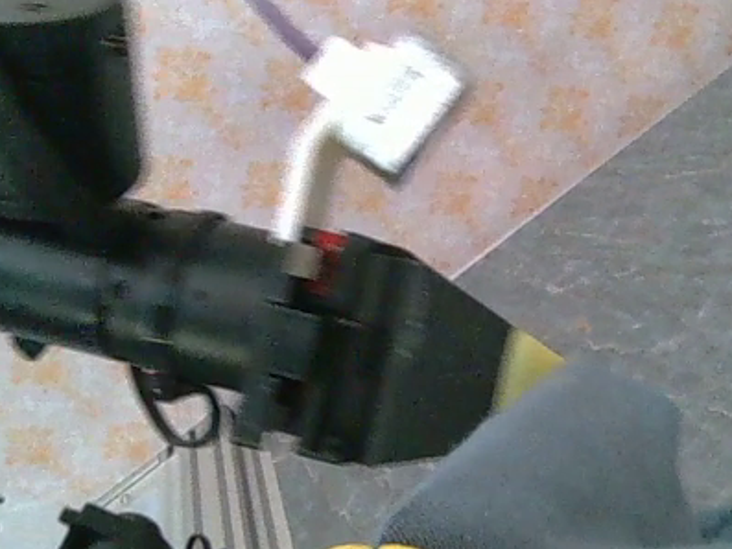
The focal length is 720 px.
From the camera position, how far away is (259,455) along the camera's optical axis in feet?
2.14

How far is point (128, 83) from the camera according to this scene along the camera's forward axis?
0.658 feet

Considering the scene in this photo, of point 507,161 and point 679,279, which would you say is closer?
point 679,279

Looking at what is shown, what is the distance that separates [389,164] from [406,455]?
0.288 ft

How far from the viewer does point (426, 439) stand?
0.652ft

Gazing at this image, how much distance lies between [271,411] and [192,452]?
0.57 m

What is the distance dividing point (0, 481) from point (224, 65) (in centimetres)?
47.6

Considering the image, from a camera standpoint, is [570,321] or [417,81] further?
[570,321]

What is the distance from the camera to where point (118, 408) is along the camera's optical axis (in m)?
0.73

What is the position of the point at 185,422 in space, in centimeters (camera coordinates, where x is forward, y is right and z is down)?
(76.2, -19.2, 15.8)

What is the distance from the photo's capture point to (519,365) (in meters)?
0.20

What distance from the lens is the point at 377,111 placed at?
0.22 m

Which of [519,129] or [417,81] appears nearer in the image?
[417,81]

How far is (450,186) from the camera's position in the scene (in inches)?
29.14

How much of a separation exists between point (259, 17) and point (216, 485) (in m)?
0.42

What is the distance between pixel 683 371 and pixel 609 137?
38.7cm

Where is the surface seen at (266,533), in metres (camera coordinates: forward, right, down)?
(0.563, -0.079, 0.206)

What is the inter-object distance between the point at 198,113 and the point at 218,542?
1.225 feet

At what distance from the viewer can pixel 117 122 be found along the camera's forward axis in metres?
0.20

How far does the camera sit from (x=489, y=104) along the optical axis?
2.359ft

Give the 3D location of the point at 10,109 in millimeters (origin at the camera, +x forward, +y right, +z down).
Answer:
(184, -89, -41)

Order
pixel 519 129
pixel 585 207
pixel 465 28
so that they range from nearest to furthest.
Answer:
1. pixel 585 207
2. pixel 465 28
3. pixel 519 129

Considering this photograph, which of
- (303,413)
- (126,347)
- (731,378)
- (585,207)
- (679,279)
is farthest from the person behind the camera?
(585,207)
